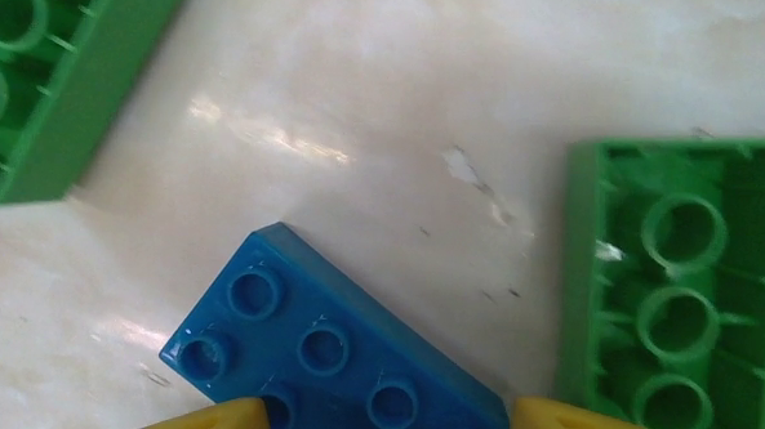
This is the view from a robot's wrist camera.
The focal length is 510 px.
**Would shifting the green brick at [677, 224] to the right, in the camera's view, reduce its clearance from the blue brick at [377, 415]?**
no

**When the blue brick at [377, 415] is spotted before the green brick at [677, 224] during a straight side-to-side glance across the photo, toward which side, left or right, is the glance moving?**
right

